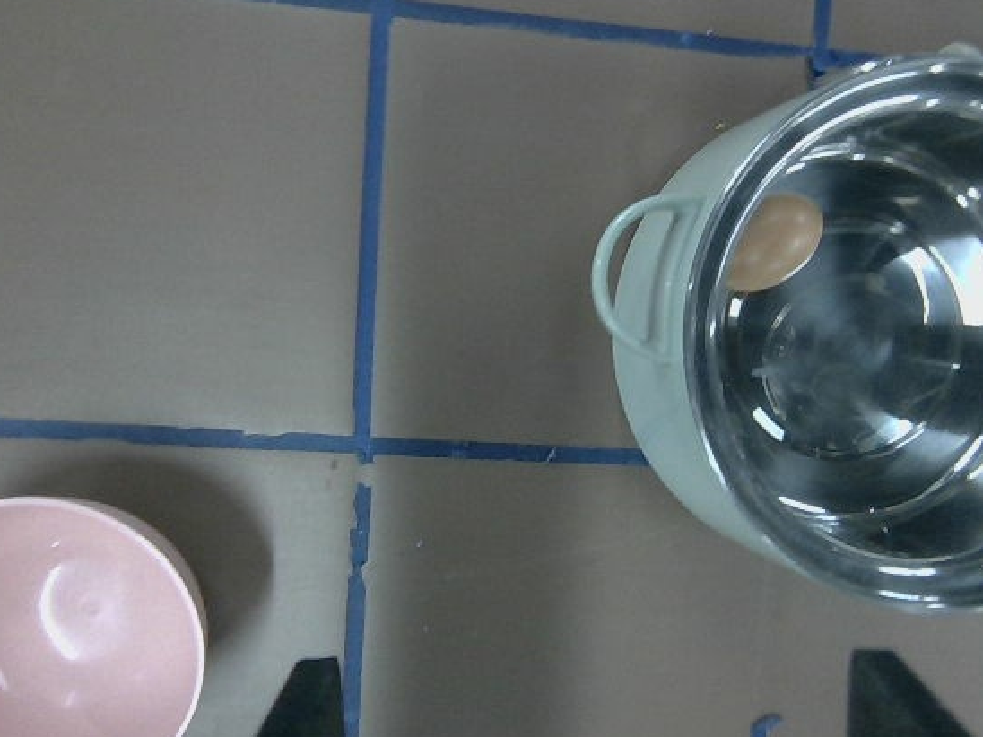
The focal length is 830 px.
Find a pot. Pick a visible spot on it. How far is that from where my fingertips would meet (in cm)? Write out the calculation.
Where the fingertips would meet: pixel (589, 676), depth ≈ 16.0 cm
Pot: pixel (876, 418), depth ≈ 44.5 cm
Ahead = object depth - fingertip depth = 44.5 - 16.0 = 28.5 cm
Right of the fingertips ≈ 17.6 cm
Down from the fingertips ≈ -3.6 cm
Straight-line distance = √(ahead² + right² + down²) = √(28.5² + 17.6² + (-3.6)²) = 33.7 cm
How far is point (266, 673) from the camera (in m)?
0.456
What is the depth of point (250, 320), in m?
0.442
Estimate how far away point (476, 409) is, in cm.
46.0
